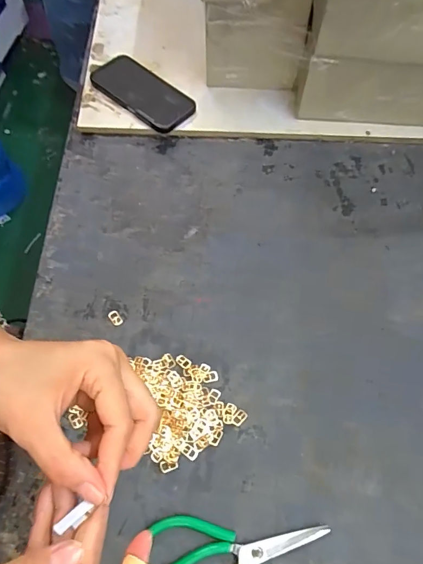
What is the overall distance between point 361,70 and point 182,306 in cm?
40.3

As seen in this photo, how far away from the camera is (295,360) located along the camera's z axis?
46.6 centimetres

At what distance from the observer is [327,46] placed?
0.537 meters

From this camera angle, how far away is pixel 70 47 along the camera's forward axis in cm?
168.9

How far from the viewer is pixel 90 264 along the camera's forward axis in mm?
533

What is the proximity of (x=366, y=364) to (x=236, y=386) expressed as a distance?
0.527ft

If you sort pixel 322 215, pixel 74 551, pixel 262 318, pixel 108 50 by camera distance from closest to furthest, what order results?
pixel 74 551 < pixel 262 318 < pixel 322 215 < pixel 108 50

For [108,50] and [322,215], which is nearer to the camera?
[322,215]

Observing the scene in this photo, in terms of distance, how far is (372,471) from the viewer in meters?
0.412

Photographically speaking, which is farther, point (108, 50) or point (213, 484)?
point (108, 50)

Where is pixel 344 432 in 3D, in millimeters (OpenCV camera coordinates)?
(154, 175, 431)

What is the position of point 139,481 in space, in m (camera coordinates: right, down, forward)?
(-0.076, 0.215, 0.399)

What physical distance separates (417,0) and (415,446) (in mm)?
508

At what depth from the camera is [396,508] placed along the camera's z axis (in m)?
0.392

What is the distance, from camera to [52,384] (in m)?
0.212

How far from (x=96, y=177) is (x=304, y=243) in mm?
320

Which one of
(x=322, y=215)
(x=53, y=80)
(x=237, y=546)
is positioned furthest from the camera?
(x=53, y=80)

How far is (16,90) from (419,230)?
5.849 ft

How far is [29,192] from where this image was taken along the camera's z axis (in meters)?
1.463

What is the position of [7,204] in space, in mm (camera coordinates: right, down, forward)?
(-710, -257, 1435)

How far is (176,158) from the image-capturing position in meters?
0.624

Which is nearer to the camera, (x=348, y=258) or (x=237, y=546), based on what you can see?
(x=237, y=546)

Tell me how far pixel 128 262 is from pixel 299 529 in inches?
14.91
